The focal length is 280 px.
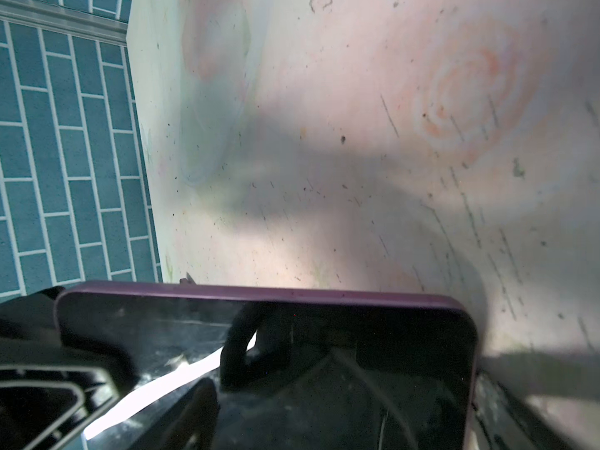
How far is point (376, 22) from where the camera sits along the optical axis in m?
0.106

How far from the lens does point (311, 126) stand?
5.82 inches

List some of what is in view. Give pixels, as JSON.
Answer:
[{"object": "phone", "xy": [366, 335]}]

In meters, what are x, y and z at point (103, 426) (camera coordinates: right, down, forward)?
(-0.080, 0.078, 0.129)

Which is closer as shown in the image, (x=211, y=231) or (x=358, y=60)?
(x=358, y=60)

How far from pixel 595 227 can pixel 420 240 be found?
0.049 m

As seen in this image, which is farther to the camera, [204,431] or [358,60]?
[358,60]

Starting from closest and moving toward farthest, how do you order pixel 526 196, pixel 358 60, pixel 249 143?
pixel 526 196 < pixel 358 60 < pixel 249 143

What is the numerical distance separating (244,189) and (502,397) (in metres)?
0.200

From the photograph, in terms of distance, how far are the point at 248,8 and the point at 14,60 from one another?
24.95 inches

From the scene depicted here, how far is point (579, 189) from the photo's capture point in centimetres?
6.0

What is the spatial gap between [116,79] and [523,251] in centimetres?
80.0

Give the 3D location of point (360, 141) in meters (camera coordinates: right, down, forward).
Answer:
(0.027, -0.034, 0.120)

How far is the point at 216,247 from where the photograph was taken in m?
0.311

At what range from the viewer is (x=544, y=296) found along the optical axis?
0.225 ft

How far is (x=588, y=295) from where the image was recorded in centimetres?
6.1

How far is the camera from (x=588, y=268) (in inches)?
2.36

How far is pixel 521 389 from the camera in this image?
7.6 cm
